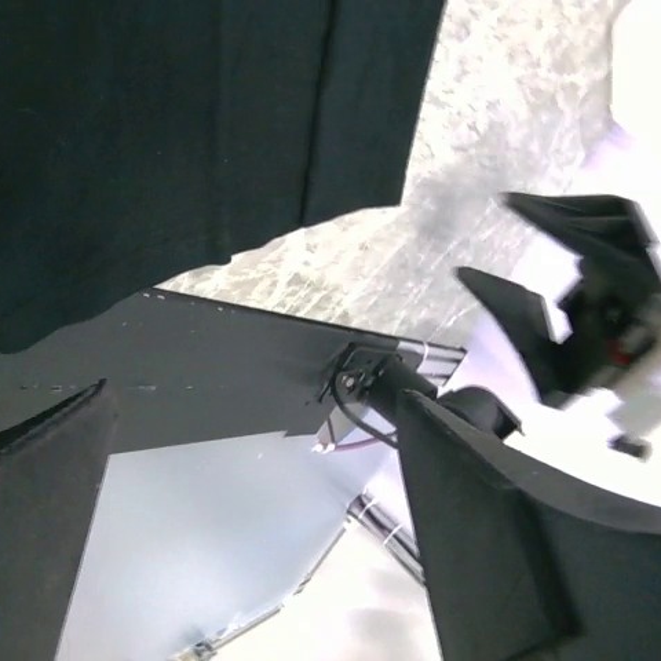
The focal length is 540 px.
**Question:** Compute the depth of the dark cloth at (126, 143) in camera coordinates. Tell me briefly.
**Answer:** About 9.4in.

**Question:** Left or right of the gripper: the dark cloth at (126, 143)? Tell me briefly.
**Answer:** Should be left.

